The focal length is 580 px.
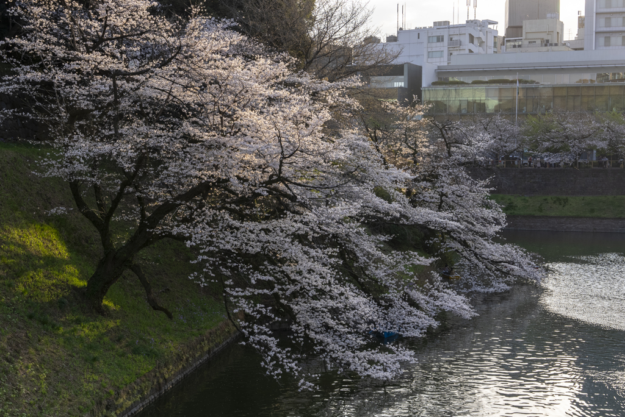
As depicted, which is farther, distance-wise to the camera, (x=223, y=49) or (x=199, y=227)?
(x=223, y=49)

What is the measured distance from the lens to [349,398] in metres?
13.1

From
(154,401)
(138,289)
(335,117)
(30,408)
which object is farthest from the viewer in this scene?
(335,117)

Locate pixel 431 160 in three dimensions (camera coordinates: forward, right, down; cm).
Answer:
(2762, 566, -227)

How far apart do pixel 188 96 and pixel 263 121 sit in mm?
2729

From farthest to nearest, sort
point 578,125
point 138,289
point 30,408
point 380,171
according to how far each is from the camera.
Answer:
point 578,125 → point 380,171 → point 138,289 → point 30,408

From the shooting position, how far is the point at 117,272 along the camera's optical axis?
1326cm

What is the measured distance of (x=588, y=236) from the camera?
142 feet

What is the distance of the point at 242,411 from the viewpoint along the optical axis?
12.5 m

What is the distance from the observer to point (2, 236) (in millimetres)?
12766

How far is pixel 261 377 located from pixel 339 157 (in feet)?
18.9

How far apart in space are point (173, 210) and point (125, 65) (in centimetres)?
454

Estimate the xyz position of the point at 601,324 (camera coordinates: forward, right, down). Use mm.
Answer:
(19766, 9812, 3927)

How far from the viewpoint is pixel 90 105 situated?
1528cm

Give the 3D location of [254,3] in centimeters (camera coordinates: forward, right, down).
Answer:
(2608, -258, -917)

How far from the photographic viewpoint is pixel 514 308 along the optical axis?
22.2m

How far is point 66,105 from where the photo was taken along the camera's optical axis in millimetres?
16031

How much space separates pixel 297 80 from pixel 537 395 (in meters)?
11.5

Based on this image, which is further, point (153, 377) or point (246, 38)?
point (246, 38)

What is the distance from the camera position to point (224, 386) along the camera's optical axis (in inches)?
542

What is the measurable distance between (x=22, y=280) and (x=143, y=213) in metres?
2.87

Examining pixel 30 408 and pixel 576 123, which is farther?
pixel 576 123

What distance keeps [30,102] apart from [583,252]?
1220 inches
